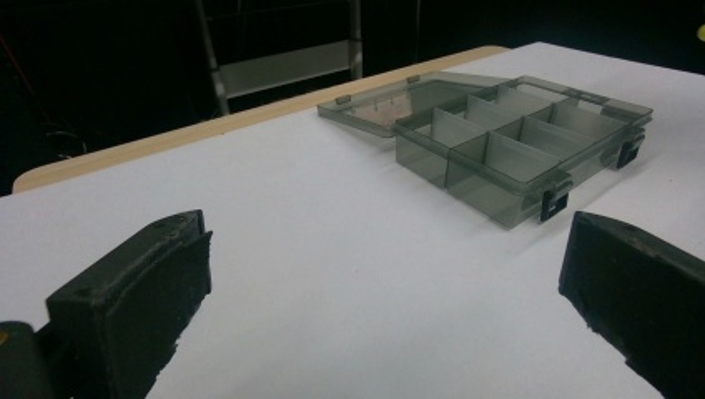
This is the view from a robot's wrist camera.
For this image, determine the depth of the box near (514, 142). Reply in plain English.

27.9cm or so.

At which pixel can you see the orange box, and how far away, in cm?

I can't tell, because I don't see any orange box.

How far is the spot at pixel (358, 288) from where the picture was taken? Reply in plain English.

Around 22.3cm.

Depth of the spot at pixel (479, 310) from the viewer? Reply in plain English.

20.7cm or so.

